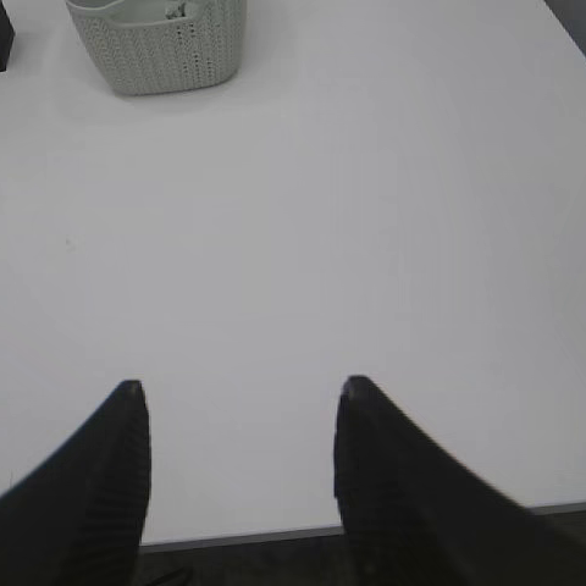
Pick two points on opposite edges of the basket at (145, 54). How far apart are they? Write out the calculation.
True size: about 13.2 cm
Edge pixels: (86, 47), (241, 47)
Size in pixels = 241 - 86 = 155 px
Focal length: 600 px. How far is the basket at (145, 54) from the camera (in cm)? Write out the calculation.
Depth = focal length * true size / size in pixels = 600 * 13.2 / 155 = 51.1 cm
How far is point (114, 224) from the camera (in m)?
0.458
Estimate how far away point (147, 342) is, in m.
0.391
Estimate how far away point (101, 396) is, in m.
0.371
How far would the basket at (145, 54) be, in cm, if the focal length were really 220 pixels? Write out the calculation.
Depth = focal length * true size / size in pixels = 220 * 13.2 / 155 = 18.7 cm
